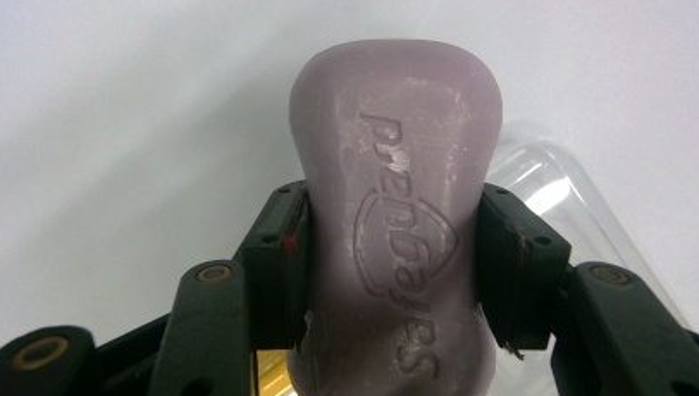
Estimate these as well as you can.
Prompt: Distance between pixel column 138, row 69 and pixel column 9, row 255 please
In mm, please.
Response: 104 millimeters

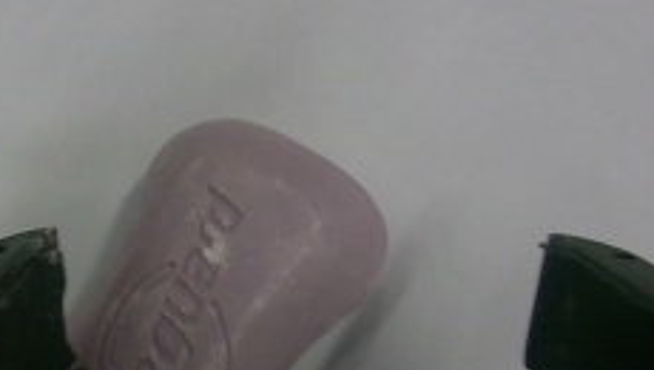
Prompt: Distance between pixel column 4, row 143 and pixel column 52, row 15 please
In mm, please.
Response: 37 millimeters

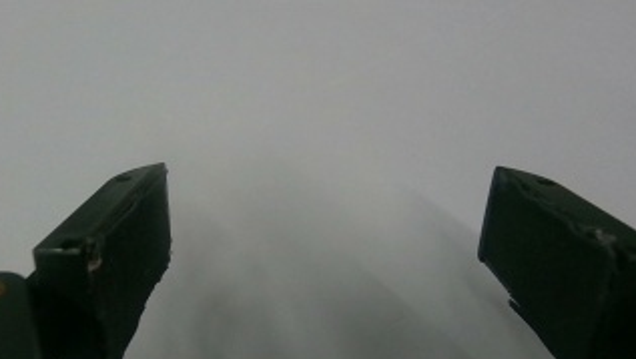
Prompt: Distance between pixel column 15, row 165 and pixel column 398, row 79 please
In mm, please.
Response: 169 millimeters

